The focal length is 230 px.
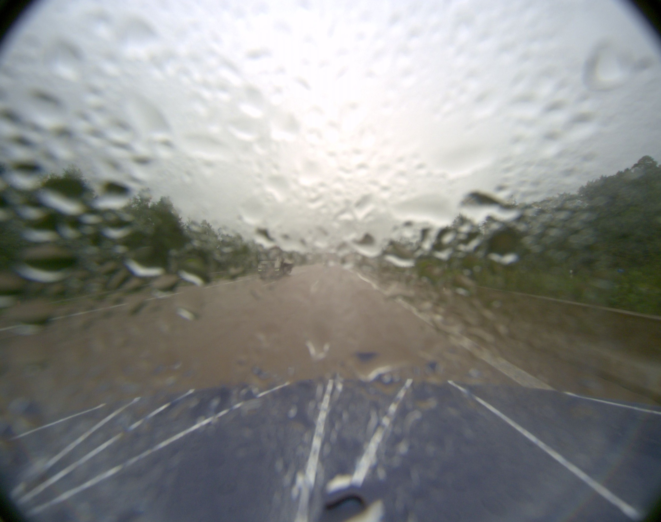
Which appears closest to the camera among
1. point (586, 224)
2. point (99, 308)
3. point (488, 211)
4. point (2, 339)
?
point (2, 339)

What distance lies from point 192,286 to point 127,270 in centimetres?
1975

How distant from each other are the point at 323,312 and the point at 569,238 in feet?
199

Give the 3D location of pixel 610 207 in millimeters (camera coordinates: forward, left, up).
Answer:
(43400, -52105, 10531)

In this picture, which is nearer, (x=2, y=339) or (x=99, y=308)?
(x=2, y=339)

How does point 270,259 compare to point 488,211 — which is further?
point 488,211

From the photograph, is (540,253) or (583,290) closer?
(583,290)

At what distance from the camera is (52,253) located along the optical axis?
21.0m

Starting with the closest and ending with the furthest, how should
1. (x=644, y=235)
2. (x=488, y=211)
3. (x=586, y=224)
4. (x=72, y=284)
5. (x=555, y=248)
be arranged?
(x=72, y=284) < (x=644, y=235) < (x=586, y=224) < (x=555, y=248) < (x=488, y=211)

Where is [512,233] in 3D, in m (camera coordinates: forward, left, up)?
(71.99, -56.16, 9.18)

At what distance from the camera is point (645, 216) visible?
34.4 meters

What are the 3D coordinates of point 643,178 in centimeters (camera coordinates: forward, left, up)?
(3910, -5245, 1430)

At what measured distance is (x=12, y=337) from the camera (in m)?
5.90

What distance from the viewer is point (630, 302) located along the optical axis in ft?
11.8

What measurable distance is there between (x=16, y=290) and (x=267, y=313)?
26142mm

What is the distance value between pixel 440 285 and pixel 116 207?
52292mm

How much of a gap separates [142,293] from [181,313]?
8623 millimetres

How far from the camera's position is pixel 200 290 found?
598 inches

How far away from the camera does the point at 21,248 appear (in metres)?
17.5

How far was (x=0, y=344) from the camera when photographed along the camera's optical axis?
5330 mm

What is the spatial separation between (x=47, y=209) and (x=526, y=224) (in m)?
92.7

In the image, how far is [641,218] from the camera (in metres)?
34.5

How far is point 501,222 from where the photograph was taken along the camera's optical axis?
73.5 metres
